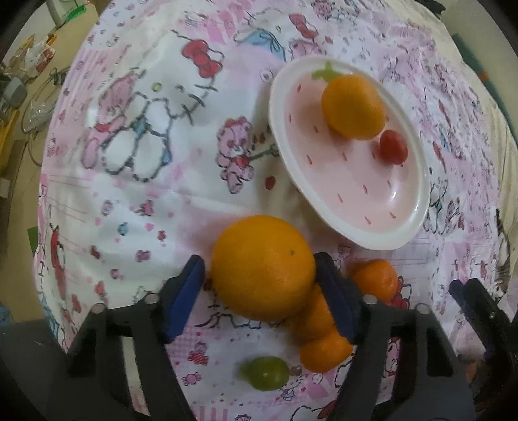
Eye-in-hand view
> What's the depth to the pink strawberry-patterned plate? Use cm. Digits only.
16.9
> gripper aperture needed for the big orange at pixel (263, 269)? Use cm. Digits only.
5.6
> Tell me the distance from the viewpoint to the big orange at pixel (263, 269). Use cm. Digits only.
9.3
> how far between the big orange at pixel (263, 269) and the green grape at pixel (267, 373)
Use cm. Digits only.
8.7
